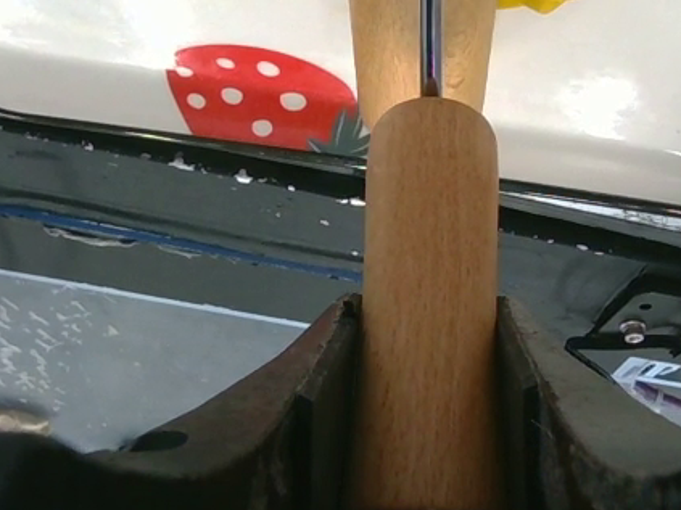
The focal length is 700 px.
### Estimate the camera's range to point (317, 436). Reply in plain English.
The depth is 10.3 cm.

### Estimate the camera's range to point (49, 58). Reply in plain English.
The depth is 25.3 cm.

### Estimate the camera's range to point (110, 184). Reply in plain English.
The depth is 32.2 cm.

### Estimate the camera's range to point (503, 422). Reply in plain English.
The depth is 12.0 cm.

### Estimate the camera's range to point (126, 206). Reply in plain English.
The depth is 33.6 cm.

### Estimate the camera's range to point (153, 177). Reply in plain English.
The depth is 31.4 cm.

